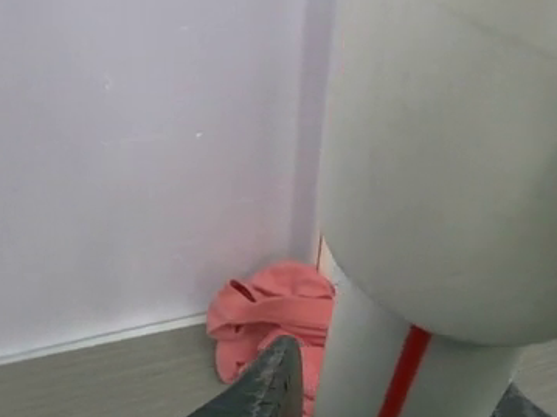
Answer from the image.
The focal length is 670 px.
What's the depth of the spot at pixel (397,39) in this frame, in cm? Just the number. 6.4
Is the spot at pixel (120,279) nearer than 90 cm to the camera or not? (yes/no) yes
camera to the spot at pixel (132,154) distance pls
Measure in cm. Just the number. 60.8
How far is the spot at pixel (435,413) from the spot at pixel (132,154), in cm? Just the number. 54.3
